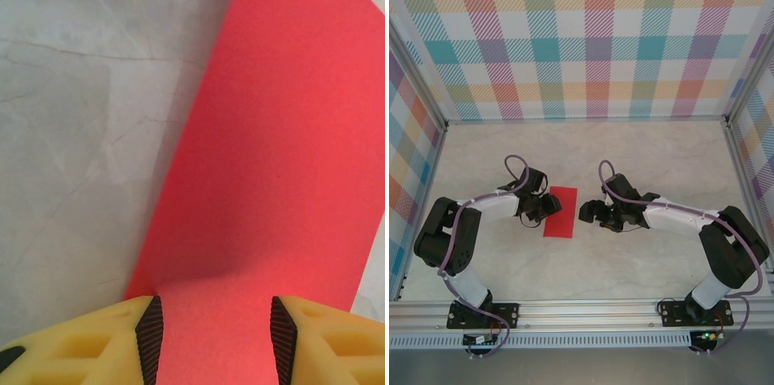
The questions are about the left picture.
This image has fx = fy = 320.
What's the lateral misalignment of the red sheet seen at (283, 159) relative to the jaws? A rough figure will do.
It's 2 centimeters right.
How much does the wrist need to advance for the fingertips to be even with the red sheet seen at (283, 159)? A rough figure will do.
3 centimeters or so.
